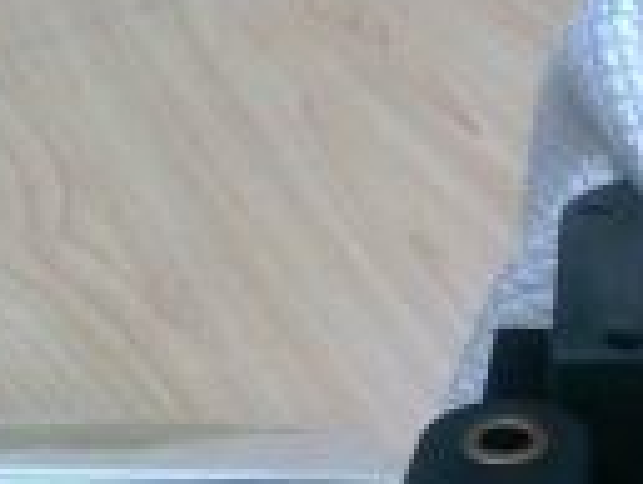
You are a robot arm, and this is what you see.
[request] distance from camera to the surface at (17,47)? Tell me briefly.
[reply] That's 510 millimetres.
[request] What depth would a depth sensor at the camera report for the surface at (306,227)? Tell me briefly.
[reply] Depth: 422 millimetres.
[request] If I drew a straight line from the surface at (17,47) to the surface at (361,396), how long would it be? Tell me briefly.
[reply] Around 242 millimetres, point to point.
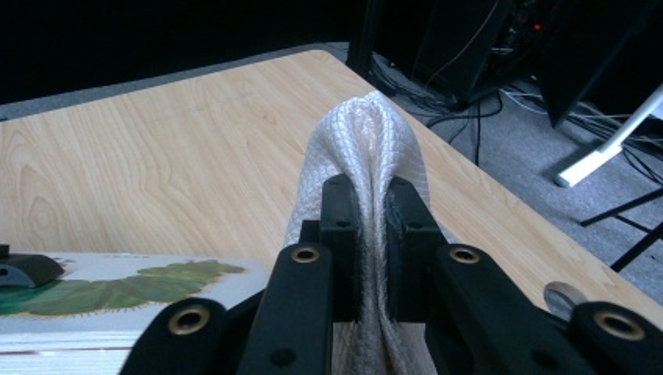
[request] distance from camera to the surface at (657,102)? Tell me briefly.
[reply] That's 1315 millimetres.
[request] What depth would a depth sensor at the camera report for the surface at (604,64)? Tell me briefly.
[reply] Depth: 1244 millimetres.
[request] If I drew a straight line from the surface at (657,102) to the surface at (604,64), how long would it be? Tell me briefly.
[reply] Around 297 millimetres, point to point.
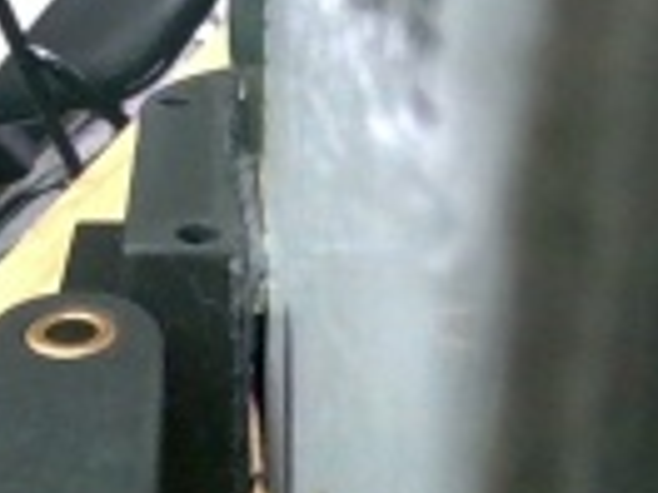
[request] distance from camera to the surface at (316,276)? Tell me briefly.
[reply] That's 76 millimetres.
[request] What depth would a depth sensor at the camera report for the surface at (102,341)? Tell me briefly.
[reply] Depth: 81 millimetres.
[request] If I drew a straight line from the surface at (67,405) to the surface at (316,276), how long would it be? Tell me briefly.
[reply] Around 19 millimetres, point to point.
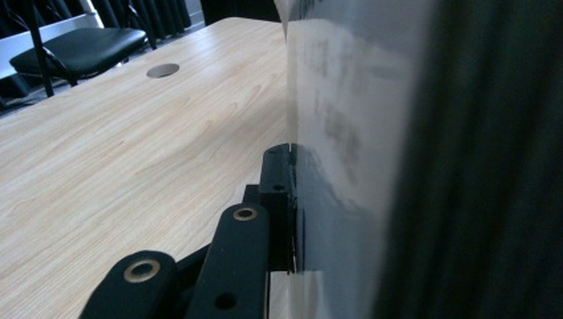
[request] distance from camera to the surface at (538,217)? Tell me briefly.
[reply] That's 42 millimetres.
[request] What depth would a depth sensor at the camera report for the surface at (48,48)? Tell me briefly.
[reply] Depth: 1048 millimetres.
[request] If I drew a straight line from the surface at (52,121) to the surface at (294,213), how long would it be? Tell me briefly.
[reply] Around 386 millimetres, point to point.
